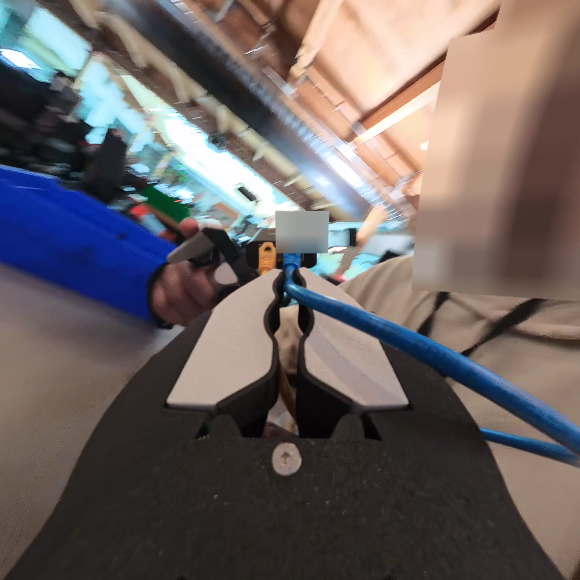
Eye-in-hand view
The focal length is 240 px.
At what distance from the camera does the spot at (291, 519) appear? Around 0.04m.
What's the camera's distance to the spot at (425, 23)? Around 2.27m.
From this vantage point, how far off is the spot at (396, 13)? Around 2.33m.
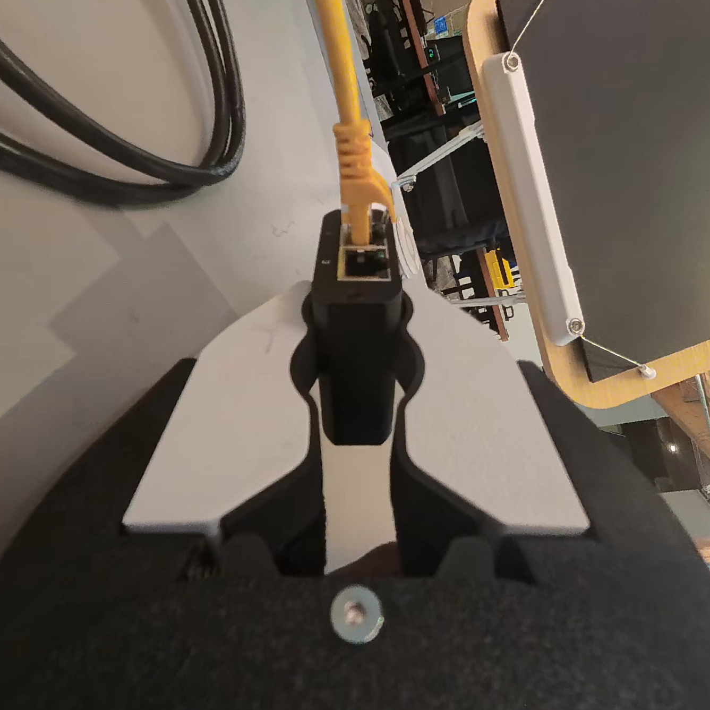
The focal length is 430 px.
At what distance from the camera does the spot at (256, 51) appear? Around 0.22m.
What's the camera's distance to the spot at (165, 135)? Around 0.14m.
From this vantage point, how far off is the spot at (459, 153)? Around 1.62m.
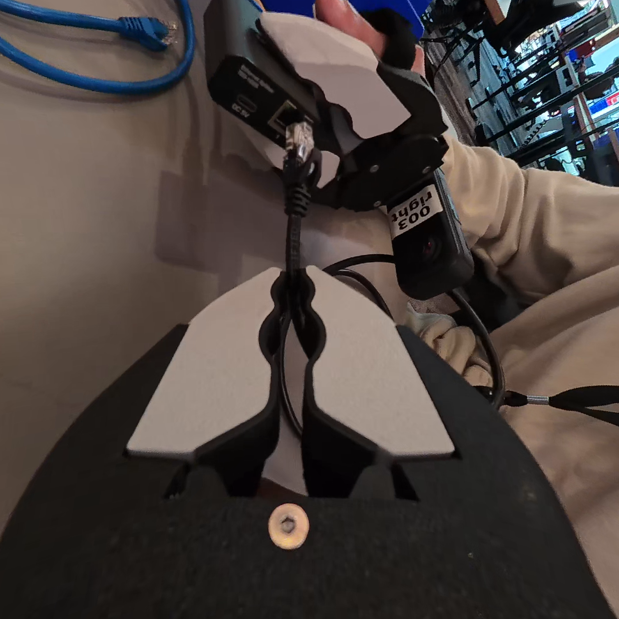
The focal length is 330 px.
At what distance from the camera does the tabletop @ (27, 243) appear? Around 0.14m.
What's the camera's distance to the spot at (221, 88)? Around 0.13m.
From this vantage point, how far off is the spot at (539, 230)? Around 0.39m.
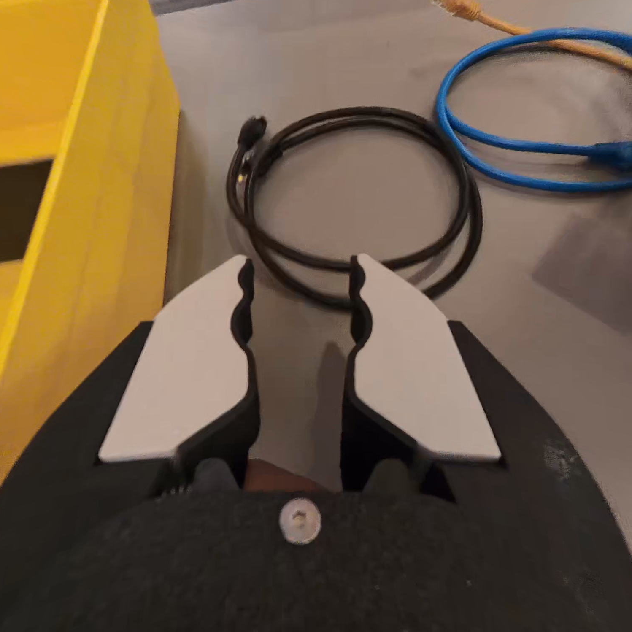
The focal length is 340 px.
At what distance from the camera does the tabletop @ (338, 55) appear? Around 0.27m.
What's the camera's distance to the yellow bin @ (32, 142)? Around 0.25m.
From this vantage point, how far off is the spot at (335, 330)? Around 0.19m.
